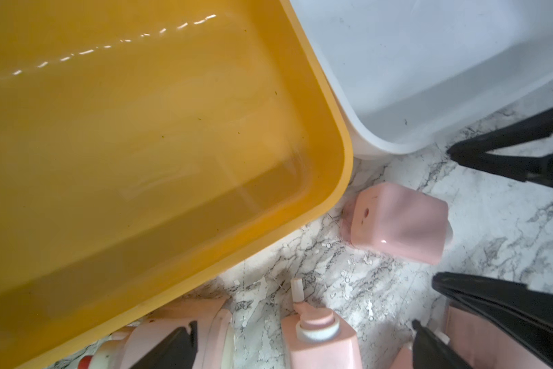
Which direction and how far sideways to align the fingertips with the pink sharpener at (325, 360)? -> 0.7 in to the right.
How far forward, along the gripper's axis, is the pink sharpener at (325, 360) from the tips of the jaws? -> 1.3 in.
